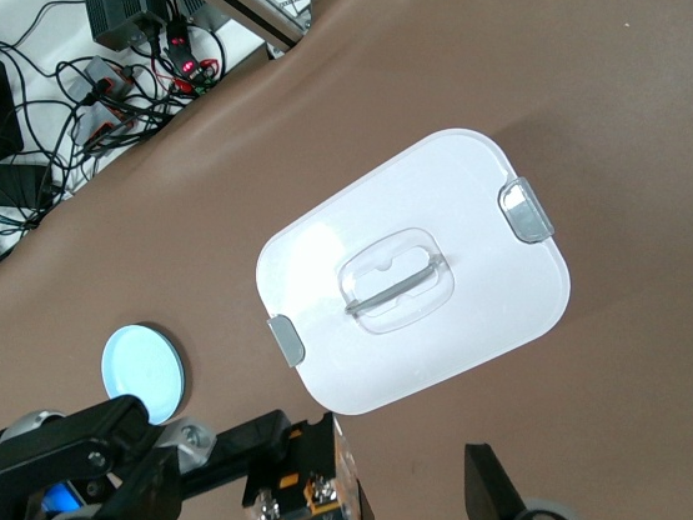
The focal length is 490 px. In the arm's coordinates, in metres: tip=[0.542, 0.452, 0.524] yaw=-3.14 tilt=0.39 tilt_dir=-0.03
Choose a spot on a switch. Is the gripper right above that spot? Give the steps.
Switch: at (312, 509)
Where the gripper would land: (321, 454)
Gap right in the image ~ 0.014 m
Gap up in the image ~ 0.003 m
Image right, in the arm's axes = (cos(yaw), sin(yaw)) = (cos(-3.14), sin(-3.14)) = (-1.000, -0.002)
Image up, in the arm's axes = (-sin(yaw), cos(yaw)) = (0.002, -1.000)
Move = gap right * image right + gap up * image up = 0.014 * (-1.000, -0.002) + 0.003 * (0.002, -1.000) = (-0.014, -0.003) m
Target = tip + move = (0.542, 0.452) + (-0.014, -0.003) = (0.528, 0.449) m
Distance to move = sqrt((-0.014)**2 + (-0.003)**2) = 0.014 m
Lined up (within 0.02 m)? 0.014 < 0.02, so yes
